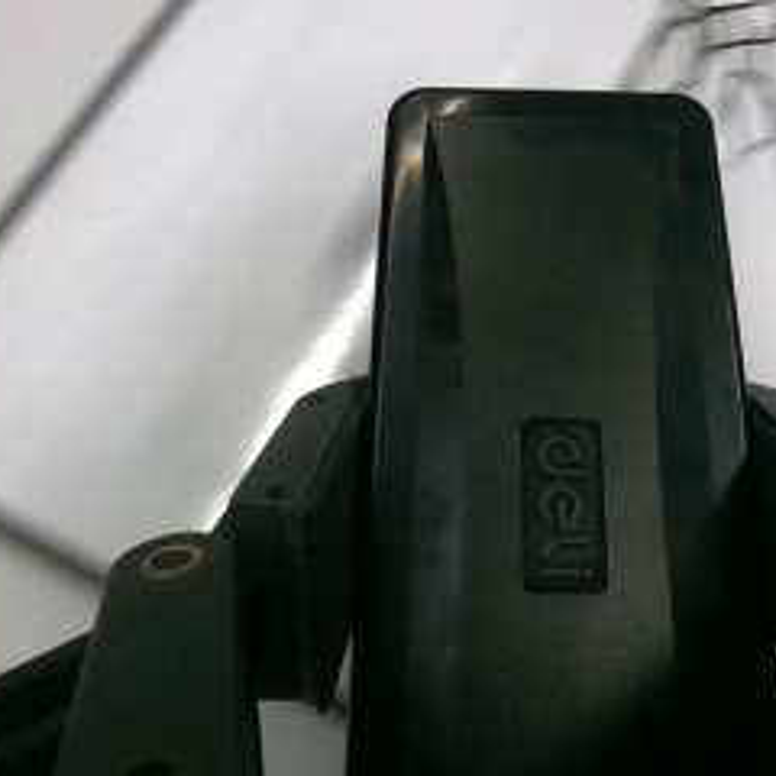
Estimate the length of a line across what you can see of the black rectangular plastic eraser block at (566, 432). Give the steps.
Real span ≈ 4.2 cm
Edges: (374, 430), (746, 435)
Span in the image = √((746 - 374)² + (435 - 430)²) = 372 px
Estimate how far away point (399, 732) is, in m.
0.068
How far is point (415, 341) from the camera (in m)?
0.081
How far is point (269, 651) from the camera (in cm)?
6.5
